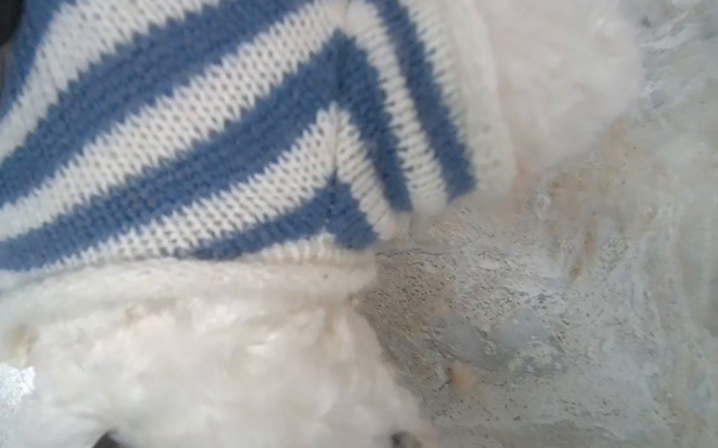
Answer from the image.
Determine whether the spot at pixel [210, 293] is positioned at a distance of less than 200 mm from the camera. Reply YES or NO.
YES
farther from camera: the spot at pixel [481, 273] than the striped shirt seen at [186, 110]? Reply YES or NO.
YES
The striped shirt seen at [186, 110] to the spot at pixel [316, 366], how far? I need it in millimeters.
That's roughly 50 mm.
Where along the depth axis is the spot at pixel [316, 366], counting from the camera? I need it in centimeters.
Approximately 8 cm.
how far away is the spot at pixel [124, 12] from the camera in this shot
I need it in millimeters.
Estimated at 67 mm.
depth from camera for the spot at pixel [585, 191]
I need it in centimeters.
Depth: 22 cm.
